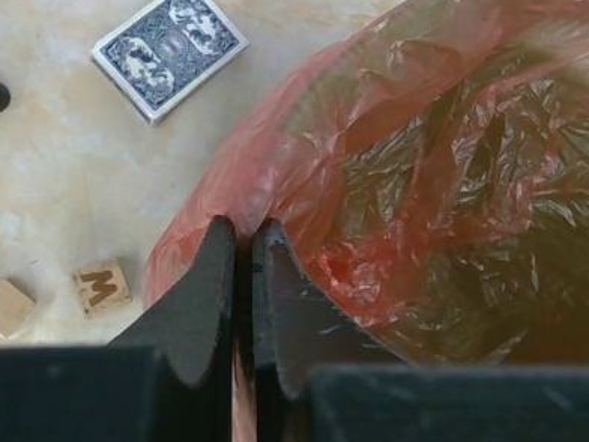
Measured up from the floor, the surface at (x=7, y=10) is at 0.000 meters.
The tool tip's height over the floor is 0.290 meters.
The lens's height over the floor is 0.435 meters.
